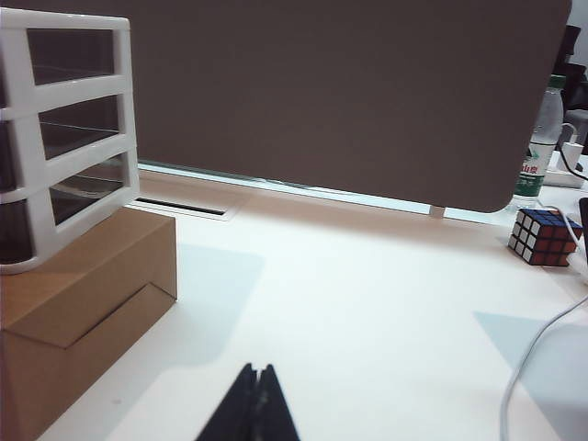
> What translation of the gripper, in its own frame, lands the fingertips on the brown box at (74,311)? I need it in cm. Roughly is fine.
left 14 cm / down 12 cm / forward 14 cm
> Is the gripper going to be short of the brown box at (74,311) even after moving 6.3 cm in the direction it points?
yes
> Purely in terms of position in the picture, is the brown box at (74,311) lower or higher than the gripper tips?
higher
